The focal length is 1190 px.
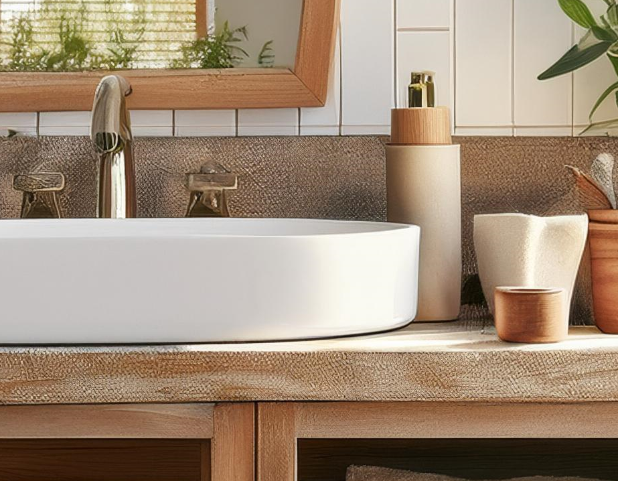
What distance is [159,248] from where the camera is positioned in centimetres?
114

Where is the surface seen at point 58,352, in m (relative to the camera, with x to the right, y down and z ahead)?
(-0.23, 0.10, 1.17)

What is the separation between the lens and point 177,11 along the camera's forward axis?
1.57 metres

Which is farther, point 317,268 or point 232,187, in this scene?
point 232,187

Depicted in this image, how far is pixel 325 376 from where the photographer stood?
3.74ft

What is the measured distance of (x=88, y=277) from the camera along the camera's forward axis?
3.82ft

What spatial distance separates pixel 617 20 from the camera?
140 centimetres

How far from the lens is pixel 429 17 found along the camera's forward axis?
1.55 m

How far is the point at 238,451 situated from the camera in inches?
46.1

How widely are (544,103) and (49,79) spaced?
2.12 ft

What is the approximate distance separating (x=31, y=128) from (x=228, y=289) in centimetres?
58

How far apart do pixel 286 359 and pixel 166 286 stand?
0.13 m

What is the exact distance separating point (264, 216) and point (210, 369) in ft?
1.41

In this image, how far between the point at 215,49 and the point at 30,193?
11.6 inches

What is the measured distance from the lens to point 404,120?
1342 millimetres

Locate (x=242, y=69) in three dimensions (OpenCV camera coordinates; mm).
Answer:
(-86, -225, 1571)

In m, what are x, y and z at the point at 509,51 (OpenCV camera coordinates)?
(0.26, -0.25, 1.54)

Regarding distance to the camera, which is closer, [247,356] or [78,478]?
[247,356]

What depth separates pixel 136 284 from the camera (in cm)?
116

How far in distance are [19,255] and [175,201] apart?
16.7 inches
